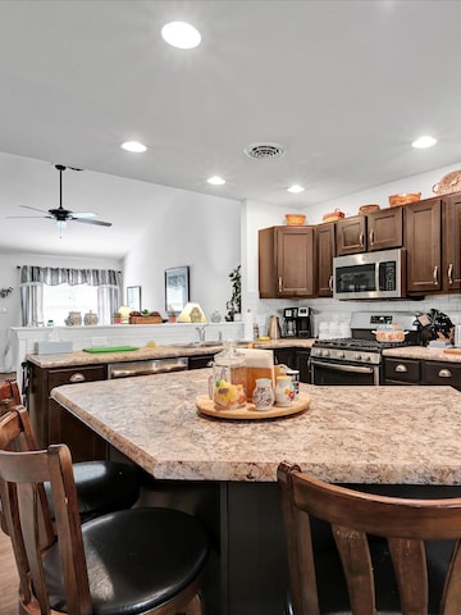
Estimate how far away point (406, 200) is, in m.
3.794
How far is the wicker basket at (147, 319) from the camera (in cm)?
439.8
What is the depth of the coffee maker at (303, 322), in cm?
494.9
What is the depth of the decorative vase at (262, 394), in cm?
135.7
